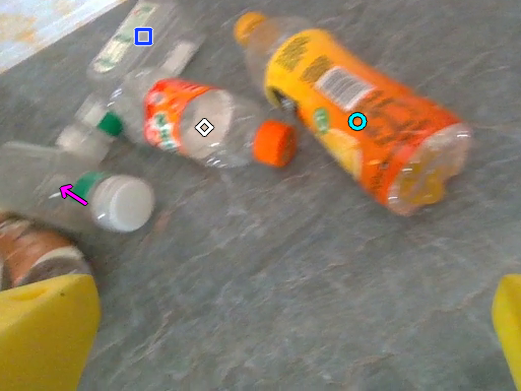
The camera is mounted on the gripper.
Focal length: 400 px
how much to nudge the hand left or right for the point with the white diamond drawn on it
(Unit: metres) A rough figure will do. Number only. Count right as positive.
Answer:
-0.06
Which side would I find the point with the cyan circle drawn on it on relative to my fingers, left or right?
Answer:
right
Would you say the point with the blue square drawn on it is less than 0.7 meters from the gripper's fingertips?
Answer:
yes
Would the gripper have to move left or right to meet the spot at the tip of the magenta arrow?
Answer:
left
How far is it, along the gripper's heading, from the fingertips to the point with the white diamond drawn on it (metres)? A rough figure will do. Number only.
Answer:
0.19
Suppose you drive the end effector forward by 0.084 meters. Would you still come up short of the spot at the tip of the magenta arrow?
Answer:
yes
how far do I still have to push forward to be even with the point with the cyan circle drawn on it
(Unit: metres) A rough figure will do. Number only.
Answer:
0.13
